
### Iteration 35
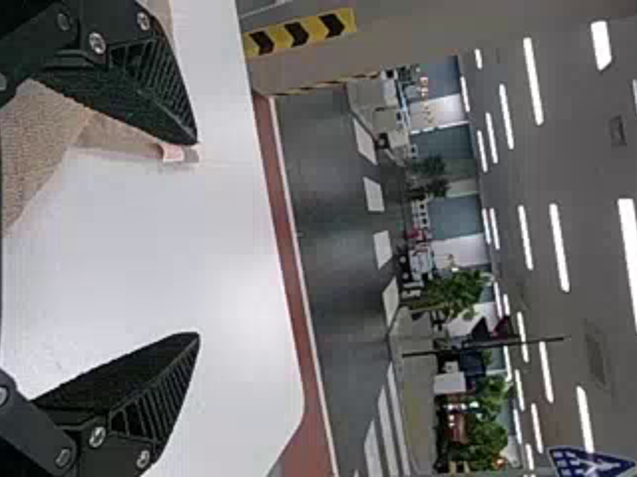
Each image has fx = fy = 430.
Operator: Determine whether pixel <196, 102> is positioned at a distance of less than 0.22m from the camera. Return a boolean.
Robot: false
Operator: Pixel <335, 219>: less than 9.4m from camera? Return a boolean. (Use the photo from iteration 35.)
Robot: true
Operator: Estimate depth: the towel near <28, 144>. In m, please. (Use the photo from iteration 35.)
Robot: 0.27

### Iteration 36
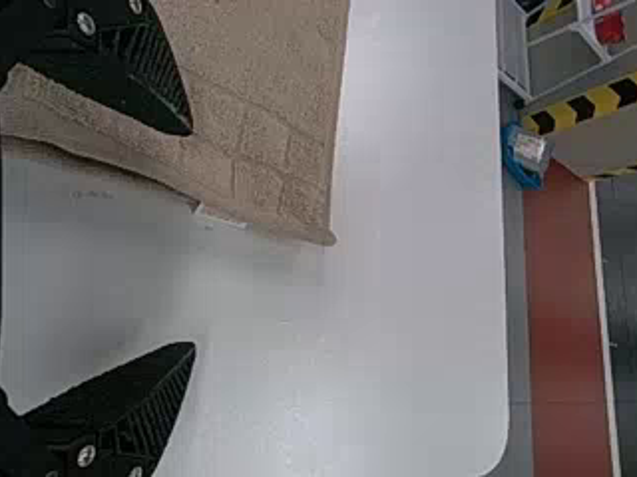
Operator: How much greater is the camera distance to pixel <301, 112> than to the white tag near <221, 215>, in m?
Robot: 0.04
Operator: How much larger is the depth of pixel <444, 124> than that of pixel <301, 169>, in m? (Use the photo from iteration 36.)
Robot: 0.11
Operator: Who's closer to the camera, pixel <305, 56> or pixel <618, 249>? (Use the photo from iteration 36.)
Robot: pixel <305, 56>
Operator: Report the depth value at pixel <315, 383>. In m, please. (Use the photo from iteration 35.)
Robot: 3.24
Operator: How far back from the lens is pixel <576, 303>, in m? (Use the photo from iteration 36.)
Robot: 2.24
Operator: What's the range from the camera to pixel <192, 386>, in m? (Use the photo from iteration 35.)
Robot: 0.43
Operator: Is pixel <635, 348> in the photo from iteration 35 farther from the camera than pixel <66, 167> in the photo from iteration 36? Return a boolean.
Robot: true
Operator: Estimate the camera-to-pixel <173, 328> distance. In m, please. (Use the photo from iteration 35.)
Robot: 0.42
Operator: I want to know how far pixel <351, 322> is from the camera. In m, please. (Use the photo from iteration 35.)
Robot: 4.57
